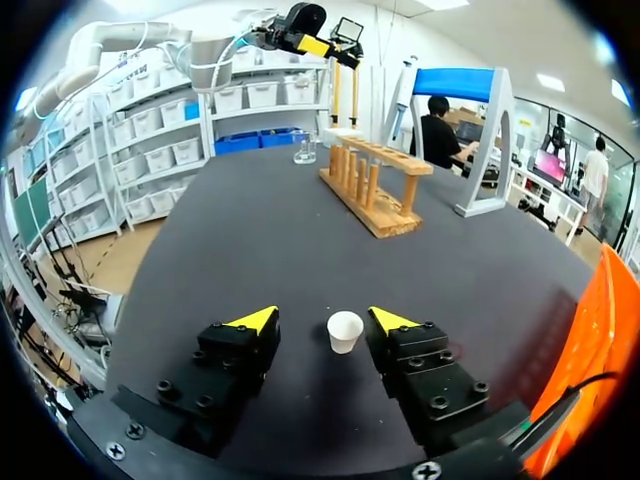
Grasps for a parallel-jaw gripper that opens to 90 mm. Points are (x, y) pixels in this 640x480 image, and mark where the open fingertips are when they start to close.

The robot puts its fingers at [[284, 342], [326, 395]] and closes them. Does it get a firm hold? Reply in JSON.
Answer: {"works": false, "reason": "misses"}

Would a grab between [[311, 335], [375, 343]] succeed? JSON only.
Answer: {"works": true}

